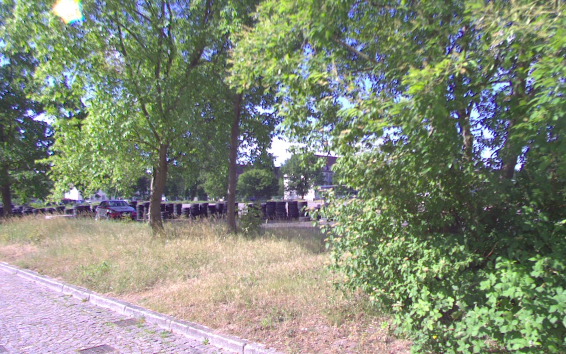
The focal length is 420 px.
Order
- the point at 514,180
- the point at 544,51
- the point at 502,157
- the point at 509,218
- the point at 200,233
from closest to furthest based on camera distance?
the point at 544,51, the point at 502,157, the point at 514,180, the point at 509,218, the point at 200,233

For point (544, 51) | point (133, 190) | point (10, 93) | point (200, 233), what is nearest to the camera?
point (544, 51)

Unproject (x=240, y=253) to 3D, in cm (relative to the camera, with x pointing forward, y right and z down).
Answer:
(897, -88, 157)

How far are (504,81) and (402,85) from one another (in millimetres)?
964

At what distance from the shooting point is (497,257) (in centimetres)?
364

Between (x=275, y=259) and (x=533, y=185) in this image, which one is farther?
(x=275, y=259)

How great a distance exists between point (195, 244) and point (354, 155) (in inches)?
248

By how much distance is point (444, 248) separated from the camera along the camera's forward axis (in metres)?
4.12

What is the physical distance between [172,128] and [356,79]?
8.16 meters

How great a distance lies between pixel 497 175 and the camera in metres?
3.51

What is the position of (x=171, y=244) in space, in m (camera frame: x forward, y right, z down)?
(10.67, -2.78, 1.66)

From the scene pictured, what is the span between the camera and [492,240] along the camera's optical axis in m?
3.99

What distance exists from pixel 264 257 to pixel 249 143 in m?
3.72

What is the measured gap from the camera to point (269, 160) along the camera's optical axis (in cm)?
1266

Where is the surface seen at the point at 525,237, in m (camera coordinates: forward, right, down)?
(3.81, 2.25, 0.55)

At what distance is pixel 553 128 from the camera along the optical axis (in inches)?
105

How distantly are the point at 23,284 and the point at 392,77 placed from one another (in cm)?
826

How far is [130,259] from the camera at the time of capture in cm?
905

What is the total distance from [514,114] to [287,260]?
582 cm

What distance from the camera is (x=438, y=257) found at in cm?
454

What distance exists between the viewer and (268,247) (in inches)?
343

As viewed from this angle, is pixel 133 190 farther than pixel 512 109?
Yes
